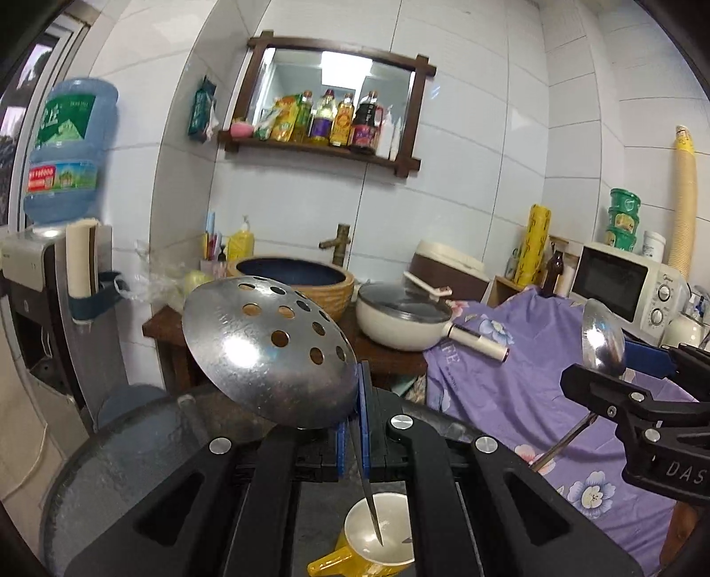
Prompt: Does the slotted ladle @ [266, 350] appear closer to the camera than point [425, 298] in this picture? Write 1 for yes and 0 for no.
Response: 1

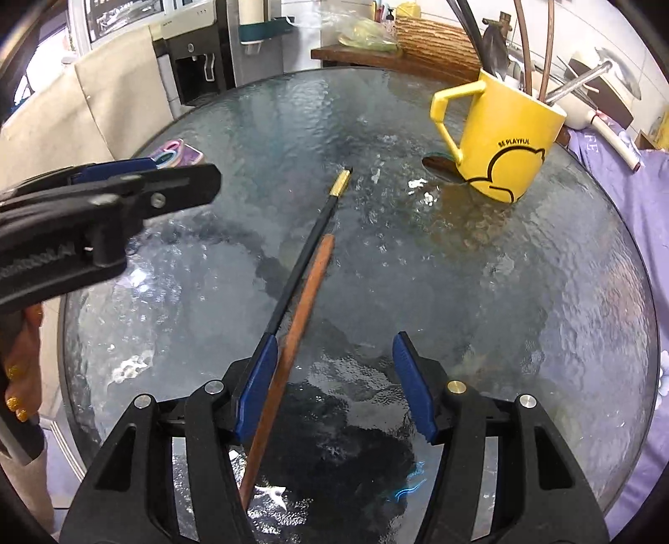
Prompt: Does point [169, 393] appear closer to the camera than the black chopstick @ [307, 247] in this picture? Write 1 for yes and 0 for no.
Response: 1

